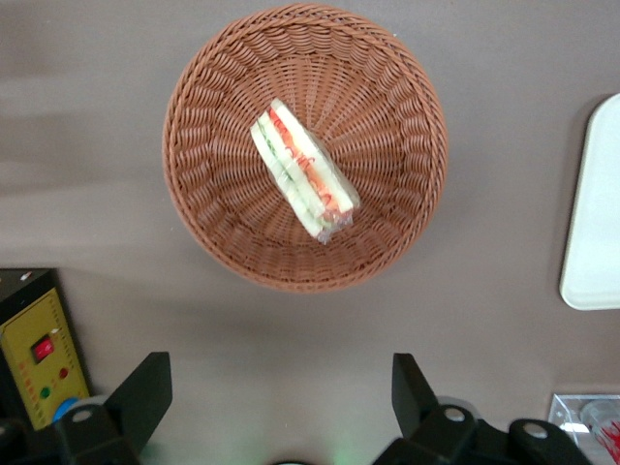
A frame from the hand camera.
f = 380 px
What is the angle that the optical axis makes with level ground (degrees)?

69

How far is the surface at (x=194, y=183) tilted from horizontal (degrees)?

60

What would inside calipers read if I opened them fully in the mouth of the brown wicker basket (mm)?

272

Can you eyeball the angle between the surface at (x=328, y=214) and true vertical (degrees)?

63

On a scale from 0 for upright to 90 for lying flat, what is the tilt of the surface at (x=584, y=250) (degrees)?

89

